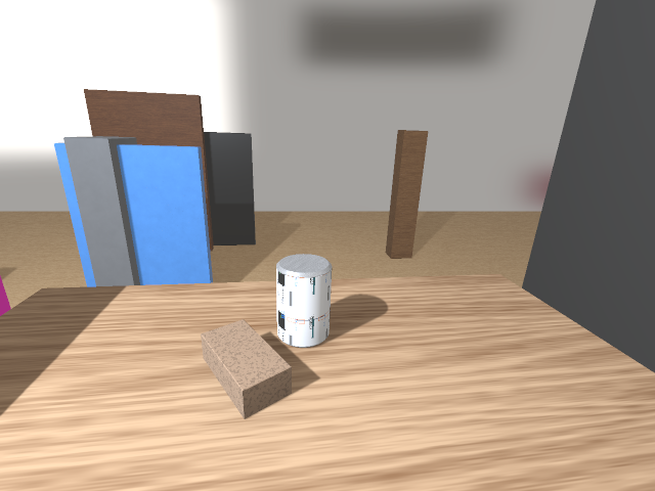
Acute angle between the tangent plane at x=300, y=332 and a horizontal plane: 90°
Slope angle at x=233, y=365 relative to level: 1°
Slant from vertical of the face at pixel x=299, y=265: 90°
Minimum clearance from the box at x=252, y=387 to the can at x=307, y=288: 1.5 in
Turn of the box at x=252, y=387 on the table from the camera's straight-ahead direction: 40°
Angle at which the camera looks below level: 19°
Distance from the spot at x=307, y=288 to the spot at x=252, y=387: 5.1 in
